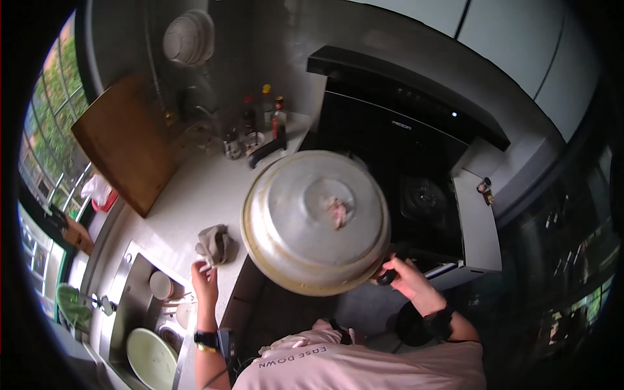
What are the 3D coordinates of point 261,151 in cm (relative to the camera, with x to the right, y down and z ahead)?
(-12.8, -7.9, 41.0)

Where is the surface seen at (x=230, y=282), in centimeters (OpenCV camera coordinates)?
(-29.8, 31.0, 55.4)

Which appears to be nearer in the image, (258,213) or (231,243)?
(258,213)

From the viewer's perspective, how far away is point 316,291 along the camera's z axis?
33.6cm

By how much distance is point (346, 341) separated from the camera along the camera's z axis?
1.261ft

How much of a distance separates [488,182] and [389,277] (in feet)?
3.742

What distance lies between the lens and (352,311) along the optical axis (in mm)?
1172

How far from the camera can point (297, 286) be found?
33.0 cm

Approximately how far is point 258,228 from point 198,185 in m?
0.587

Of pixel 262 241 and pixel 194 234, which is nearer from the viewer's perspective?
pixel 262 241

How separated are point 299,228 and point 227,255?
408 millimetres

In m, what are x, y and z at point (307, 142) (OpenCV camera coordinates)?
(-0.071, -0.232, 1.005)

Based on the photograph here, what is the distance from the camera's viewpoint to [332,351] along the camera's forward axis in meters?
0.231

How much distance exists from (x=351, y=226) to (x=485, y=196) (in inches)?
46.20

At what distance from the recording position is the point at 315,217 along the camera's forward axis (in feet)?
1.096

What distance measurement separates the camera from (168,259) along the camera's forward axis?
0.544m

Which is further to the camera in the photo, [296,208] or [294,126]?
[294,126]

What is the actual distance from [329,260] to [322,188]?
0.128m

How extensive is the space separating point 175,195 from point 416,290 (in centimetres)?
89.5

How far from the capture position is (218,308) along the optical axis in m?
0.491

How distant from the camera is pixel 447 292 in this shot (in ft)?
5.124

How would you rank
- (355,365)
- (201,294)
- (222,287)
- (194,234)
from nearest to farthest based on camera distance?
(355,365) < (201,294) < (222,287) < (194,234)

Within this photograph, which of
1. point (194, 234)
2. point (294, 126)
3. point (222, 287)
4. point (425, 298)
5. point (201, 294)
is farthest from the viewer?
point (294, 126)
